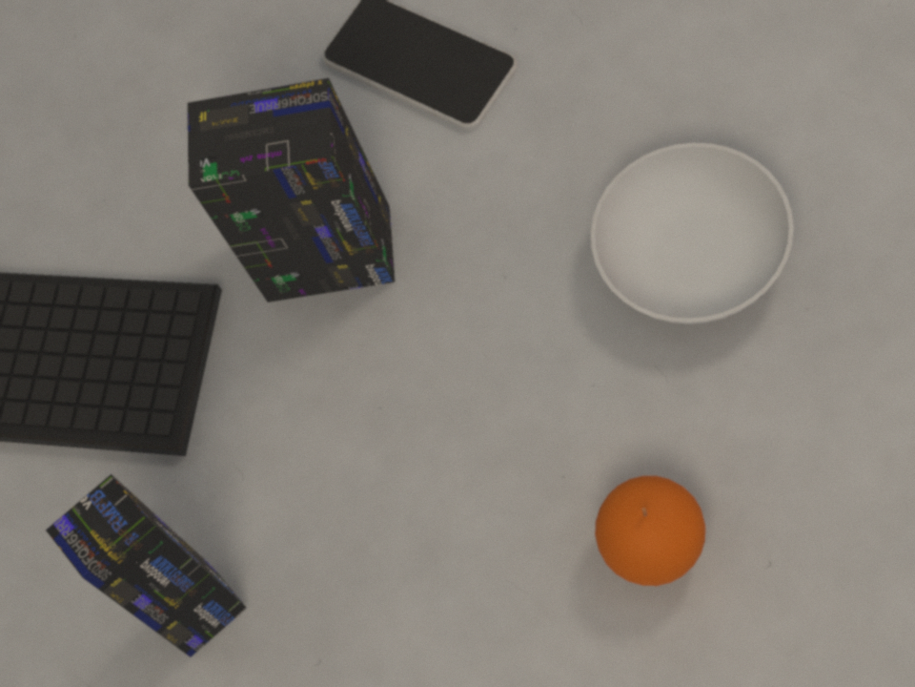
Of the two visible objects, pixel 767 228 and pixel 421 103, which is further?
pixel 421 103

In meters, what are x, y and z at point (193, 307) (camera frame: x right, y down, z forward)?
(-0.191, -0.026, 1.261)

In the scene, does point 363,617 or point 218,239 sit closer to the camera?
point 363,617

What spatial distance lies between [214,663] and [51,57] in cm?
52.6

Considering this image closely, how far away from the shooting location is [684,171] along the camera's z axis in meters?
1.23

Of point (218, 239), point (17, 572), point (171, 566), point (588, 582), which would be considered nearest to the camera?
point (171, 566)

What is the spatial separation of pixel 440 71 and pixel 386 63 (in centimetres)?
4.4

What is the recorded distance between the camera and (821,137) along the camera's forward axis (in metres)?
1.24

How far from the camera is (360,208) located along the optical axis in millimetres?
1166

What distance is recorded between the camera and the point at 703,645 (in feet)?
3.64

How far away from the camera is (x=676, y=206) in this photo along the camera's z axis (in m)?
1.23

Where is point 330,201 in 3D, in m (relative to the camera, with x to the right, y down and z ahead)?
(-0.083, -0.093, 1.144)

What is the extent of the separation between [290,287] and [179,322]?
0.277 ft

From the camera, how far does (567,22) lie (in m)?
1.32

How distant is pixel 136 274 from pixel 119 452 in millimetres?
142

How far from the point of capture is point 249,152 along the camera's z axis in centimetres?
111.2

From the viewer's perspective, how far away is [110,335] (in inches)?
49.79
